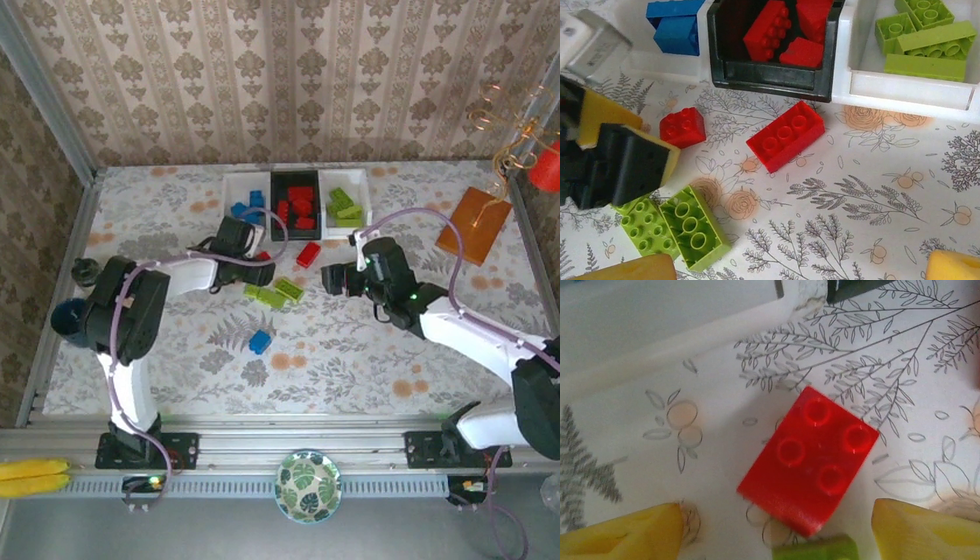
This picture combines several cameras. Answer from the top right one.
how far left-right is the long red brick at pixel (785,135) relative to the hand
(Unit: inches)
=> 0.4 in left
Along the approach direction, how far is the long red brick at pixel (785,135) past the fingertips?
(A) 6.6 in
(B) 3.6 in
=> A
